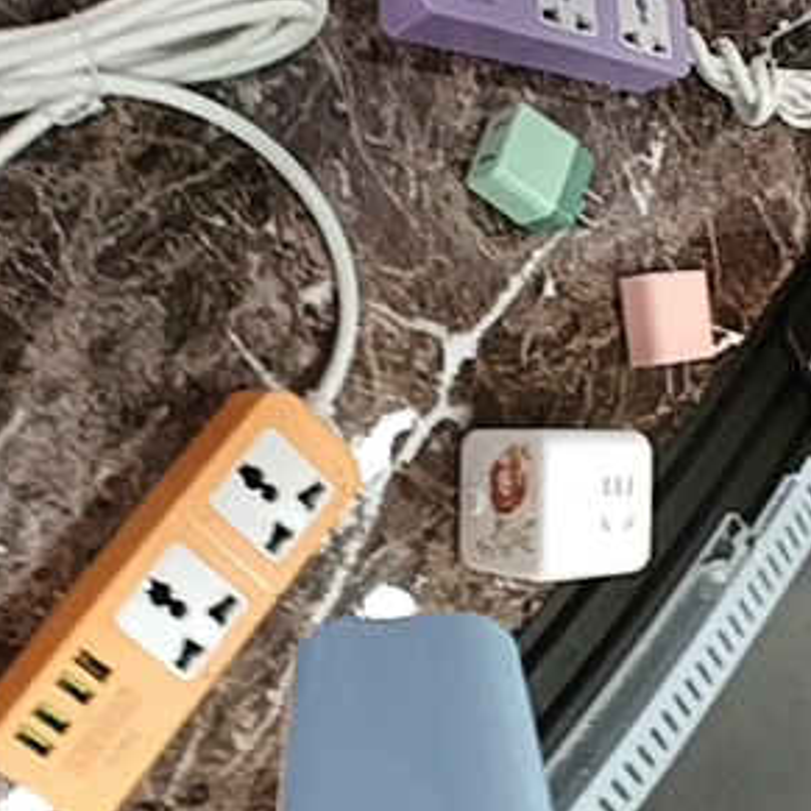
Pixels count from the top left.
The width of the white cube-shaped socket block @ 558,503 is 3 inches.
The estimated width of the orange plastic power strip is 2 inches.
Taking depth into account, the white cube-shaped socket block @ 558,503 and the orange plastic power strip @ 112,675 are 7 inches apart.
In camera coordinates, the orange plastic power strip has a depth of 11 inches.
